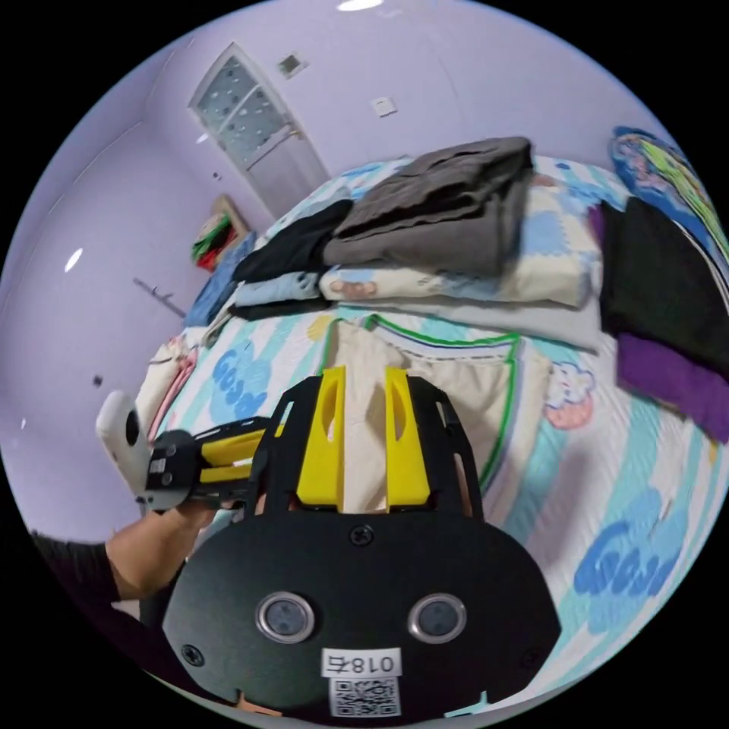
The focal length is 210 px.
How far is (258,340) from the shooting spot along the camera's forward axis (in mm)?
459

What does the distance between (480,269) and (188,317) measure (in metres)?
0.931

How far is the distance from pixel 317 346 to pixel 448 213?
0.281m

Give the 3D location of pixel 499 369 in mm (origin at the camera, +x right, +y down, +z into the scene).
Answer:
(148, -3, 207)

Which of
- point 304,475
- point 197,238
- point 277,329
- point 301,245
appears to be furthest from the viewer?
point 197,238

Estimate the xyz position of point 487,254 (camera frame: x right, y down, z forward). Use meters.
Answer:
(0.117, -0.110, 0.164)

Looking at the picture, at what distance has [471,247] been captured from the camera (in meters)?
0.173

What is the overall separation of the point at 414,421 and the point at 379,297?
0.253 meters

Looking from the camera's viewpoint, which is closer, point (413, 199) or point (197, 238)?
point (413, 199)

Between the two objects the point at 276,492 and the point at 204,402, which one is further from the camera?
the point at 204,402

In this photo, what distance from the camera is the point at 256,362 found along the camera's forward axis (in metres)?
0.424

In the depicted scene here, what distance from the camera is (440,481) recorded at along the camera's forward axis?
62 millimetres

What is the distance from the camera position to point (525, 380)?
18.7cm

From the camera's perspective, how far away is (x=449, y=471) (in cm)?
6.5

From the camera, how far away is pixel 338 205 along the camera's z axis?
0.434 metres

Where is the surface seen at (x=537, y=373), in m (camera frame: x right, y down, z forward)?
(0.183, 0.001, 0.182)

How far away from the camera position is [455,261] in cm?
19.3

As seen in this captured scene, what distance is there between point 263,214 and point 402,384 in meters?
2.476

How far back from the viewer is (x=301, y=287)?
1.162ft

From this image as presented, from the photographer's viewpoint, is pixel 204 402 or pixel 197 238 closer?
pixel 204 402

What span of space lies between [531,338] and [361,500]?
0.273 metres

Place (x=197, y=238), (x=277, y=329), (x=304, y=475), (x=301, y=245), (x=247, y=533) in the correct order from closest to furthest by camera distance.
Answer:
(x=247, y=533), (x=304, y=475), (x=301, y=245), (x=277, y=329), (x=197, y=238)

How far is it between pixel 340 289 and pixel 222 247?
7.852 ft
